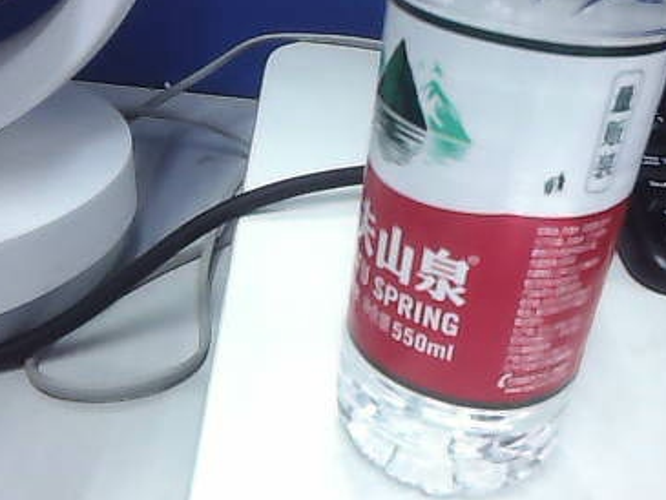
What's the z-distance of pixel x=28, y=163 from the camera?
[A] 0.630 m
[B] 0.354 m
[B] 0.354 m
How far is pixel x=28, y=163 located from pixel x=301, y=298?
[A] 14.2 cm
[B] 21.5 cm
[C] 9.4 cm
[A] 14.2 cm
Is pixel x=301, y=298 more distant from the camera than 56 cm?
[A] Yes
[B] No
[B] No
